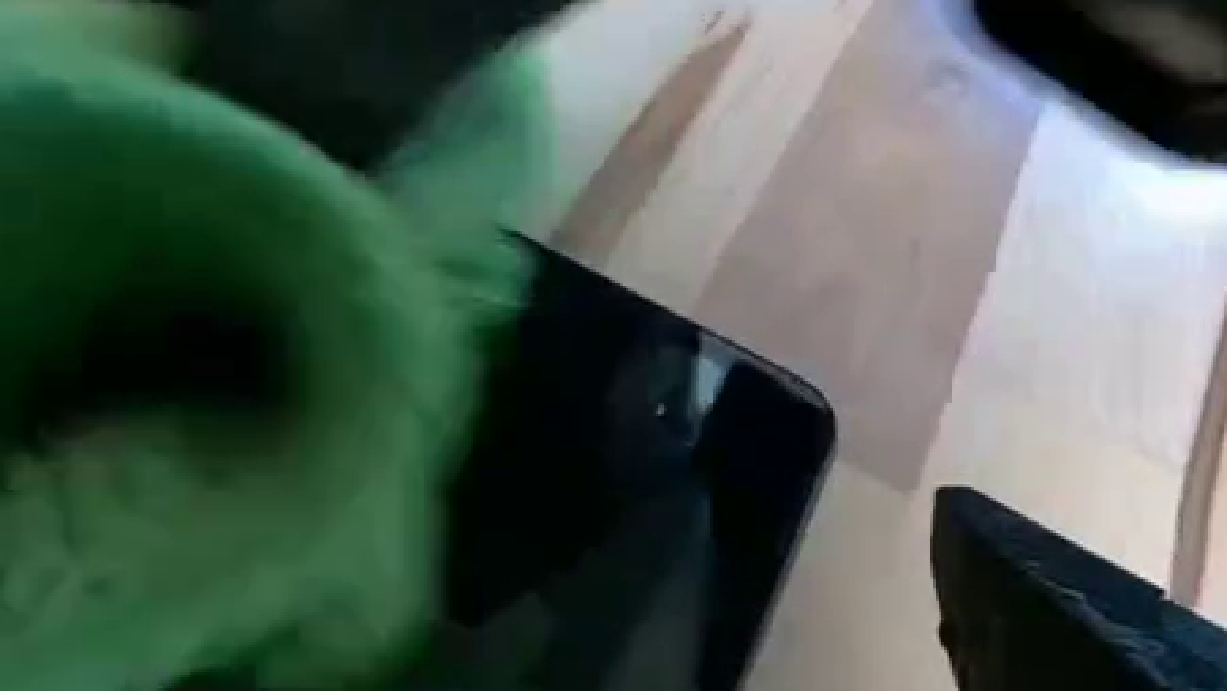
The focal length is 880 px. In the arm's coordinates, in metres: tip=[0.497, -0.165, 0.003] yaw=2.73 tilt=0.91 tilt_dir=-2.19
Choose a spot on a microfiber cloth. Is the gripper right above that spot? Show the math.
Microfiber cloth: at (180, 314)
Spot straight below the gripper: (796, 563)
Offset right in the image ≈ -0.072 m
Offset up in the image ≈ 0.010 m
Image right, in the arm's axes = (cos(yaw), sin(yaw)) = (cos(2.73), sin(2.73)) = (-0.916, 0.400)
Image up, in the arm's axes = (-sin(yaw), cos(yaw)) = (-0.400, -0.916)
Move = offset right · image right + offset up · image up = -0.072 · (-0.916, 0.400) + 0.010 · (-0.400, -0.916) = (0.062, -0.038) m
New position = tip + move = (0.497, -0.165) + (0.062, -0.038) = (0.559, -0.203) m
Distance to move = √(0.062² + (-0.038)²) = 0.073 m
Lined up (within 0.02 m)? 0.073 ≥ 0.02, so no
